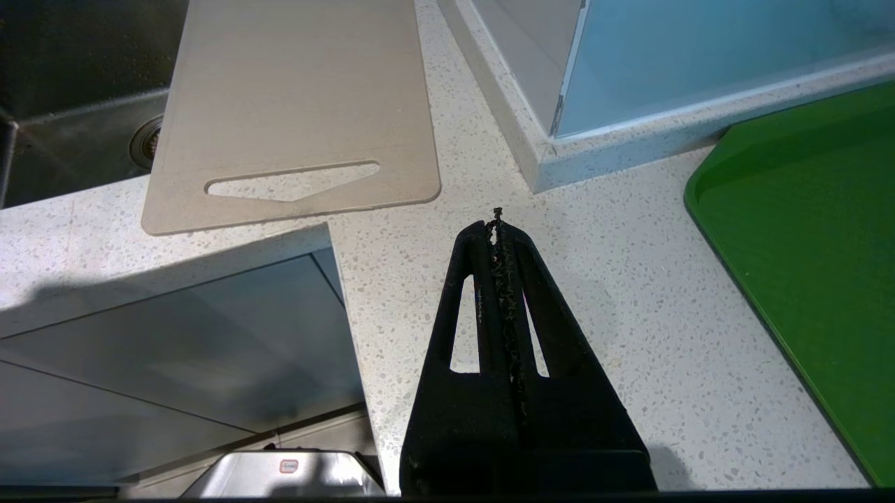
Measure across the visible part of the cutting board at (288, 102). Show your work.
True size ≈ 23.8 cm
Endpoints: (163, 118), (425, 86)
Size in the image = √((425 - 163)² + (118 - 86)²) = 264 px
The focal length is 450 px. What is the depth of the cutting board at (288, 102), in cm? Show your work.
Distance = focal length × true size / size in the image = 450 × 23.8 / 264 = 40.6 cm
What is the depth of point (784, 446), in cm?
26.5
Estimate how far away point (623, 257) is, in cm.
32.6
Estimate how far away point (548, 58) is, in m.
0.306
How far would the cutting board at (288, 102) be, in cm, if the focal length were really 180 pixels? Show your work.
Distance = focal length × true size / size in the image = 180 × 23.8 / 264 = 16.2 cm
